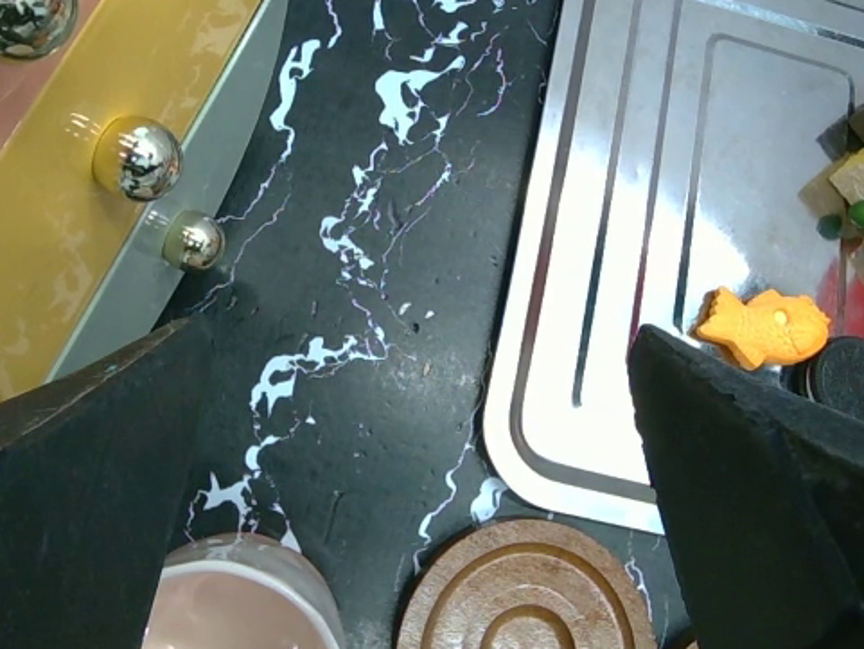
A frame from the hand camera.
Operator: In terms of width, is the orange fish-shaped sweet larger than 2 inches? (yes/no)
Robot: no
Operator: Give the horizontal direction the silver steel tray @ (x=731, y=22) has to move in to be centred in the image.
Robot: left
Operator: Which vertical direction in the frame gets the silver steel tray @ (x=731, y=22) over to the orange fish-shaped sweet?
Robot: down
